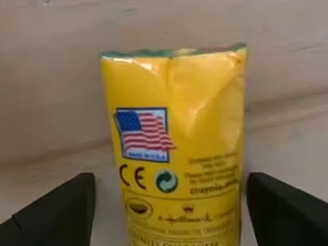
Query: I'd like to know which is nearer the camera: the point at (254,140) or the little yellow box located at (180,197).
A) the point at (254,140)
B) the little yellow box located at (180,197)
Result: B
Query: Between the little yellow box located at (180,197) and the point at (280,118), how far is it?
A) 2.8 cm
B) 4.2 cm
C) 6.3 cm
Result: B
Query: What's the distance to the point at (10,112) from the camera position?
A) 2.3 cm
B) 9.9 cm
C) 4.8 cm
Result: B
